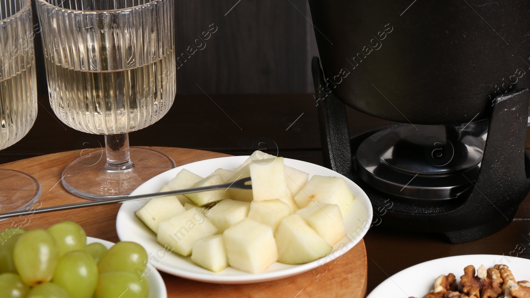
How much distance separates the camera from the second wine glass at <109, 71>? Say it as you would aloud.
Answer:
Seventy-one centimetres.
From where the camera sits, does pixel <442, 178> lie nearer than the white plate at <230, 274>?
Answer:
No.
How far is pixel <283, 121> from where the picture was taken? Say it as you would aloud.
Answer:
Ninety-one centimetres.
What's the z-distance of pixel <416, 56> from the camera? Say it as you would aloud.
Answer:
Sixty-nine centimetres.
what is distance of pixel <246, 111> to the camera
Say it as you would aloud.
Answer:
Ninety-three centimetres.
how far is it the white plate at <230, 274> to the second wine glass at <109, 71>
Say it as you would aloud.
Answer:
Sixteen centimetres.
